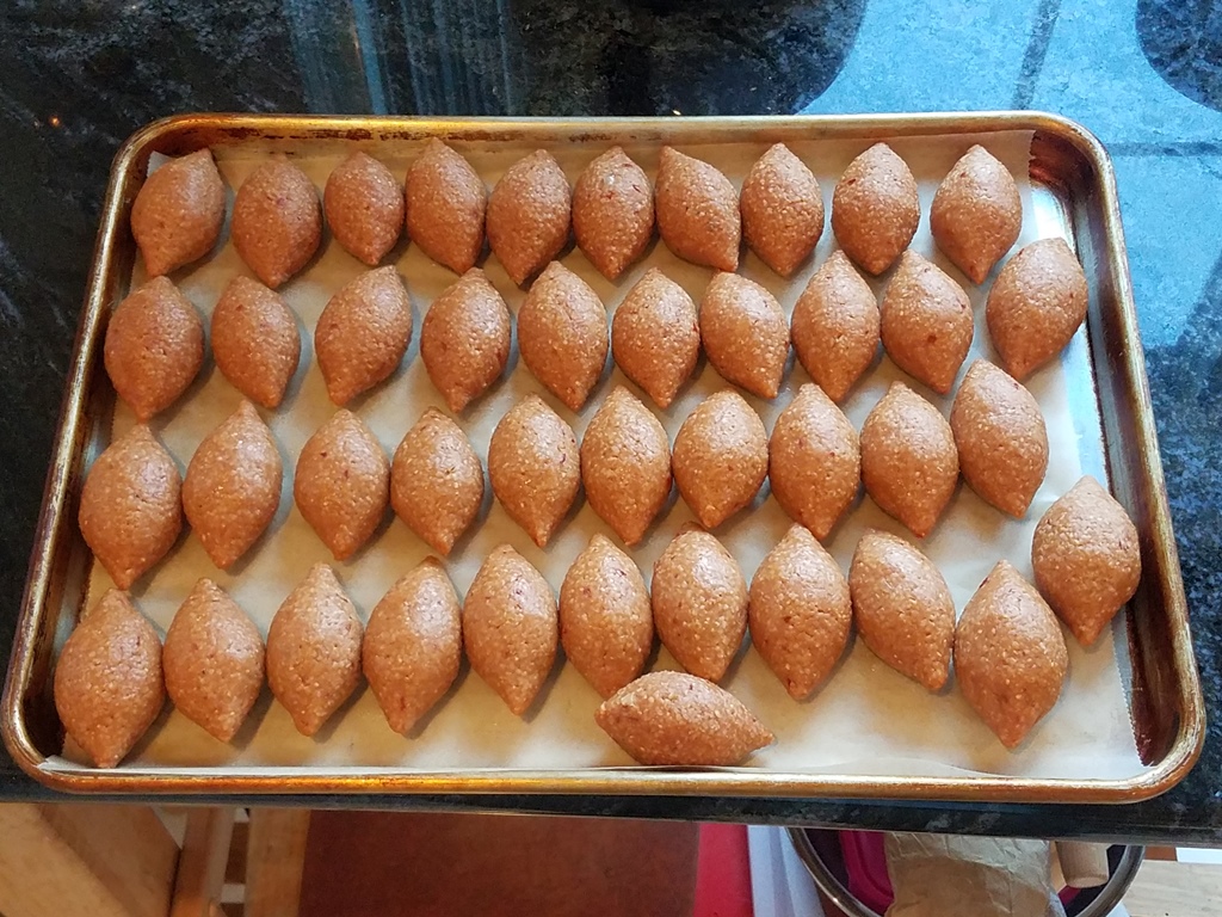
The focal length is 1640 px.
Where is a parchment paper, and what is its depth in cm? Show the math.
Pixel: (565, 712)
Endpoints: (96, 565), (1122, 631)
Size in pixels = sqrt((1122 - 96)^2 + (631 - 565)^2) = 1028 px
Physical size ≈ 41.0 cm
Distance = focal length * physical size / size in pixels = 1640 * 41.0 / 1028 = 65.4 cm
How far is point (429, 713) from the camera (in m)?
0.627
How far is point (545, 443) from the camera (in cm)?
66.0
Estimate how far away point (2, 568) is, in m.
0.669
